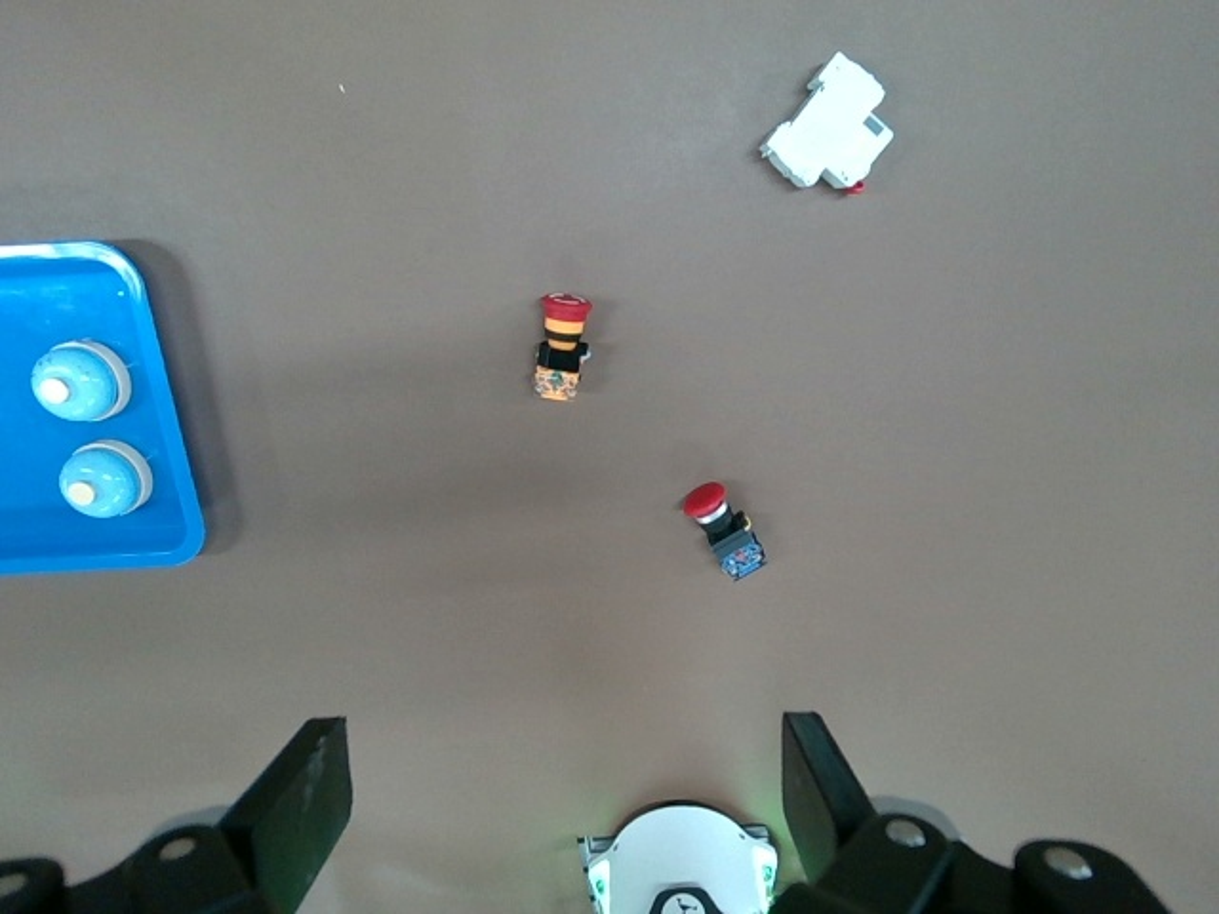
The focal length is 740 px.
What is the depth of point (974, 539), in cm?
62.5
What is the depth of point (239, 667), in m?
0.68
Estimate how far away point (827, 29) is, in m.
0.51
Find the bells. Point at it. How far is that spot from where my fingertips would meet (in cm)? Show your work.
Where the fingertips would meet: pixel (565, 728), depth ≈ 16.4 cm
Bells: pixel (80, 383), depth ≈ 55.5 cm
Ahead = object depth − fingertip depth = 55.5 − 16.4 = 39.1 cm
Right of the fingertips ≈ -39.5 cm
Down from the fingertips ≈ -11.8 cm
Distance = √(ahead² + right² + down²) = √(39.1² + (-39.5)² + (-11.8)²) = 56.8 cm
